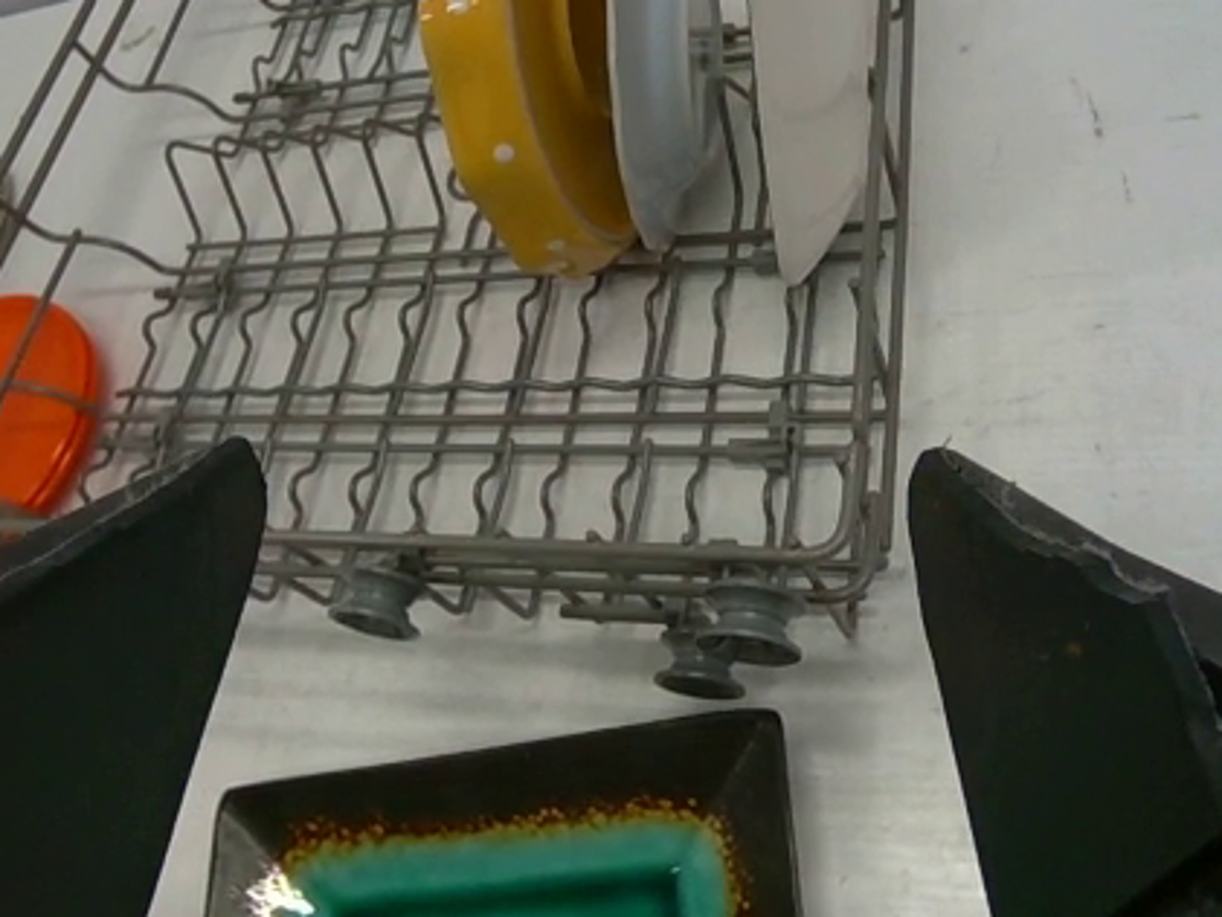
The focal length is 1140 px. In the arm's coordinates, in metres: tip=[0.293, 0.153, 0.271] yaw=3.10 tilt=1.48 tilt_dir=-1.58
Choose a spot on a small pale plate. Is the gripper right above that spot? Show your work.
Small pale plate: at (666, 15)
Going straight down, the gripper lands at: (906, 838)
Gap right in the picture ≈ -0.030 m
Gap up in the picture ≈ 0.246 m
Picture right, in the arm's axes = (cos(yaw), sin(yaw)) = (cos(3.10), sin(3.10)) = (-0.999, 0.042)
Picture up, in the arm's axes = (-sin(yaw), cos(yaw)) = (-0.042, -0.999)
Move = gap right · picture right + gap up · picture up = -0.030 · (-0.999, 0.042) + 0.246 · (-0.042, -0.999) = (0.020, -0.247) m
New position = tip + move = (0.293, 0.153) + (0.020, -0.247) = (0.313, -0.094) m
Length of the move = √(0.020² + (-0.247)²) = 0.248 m
Lined up (within 0.02 m)? 0.248 ≥ 0.02, so no
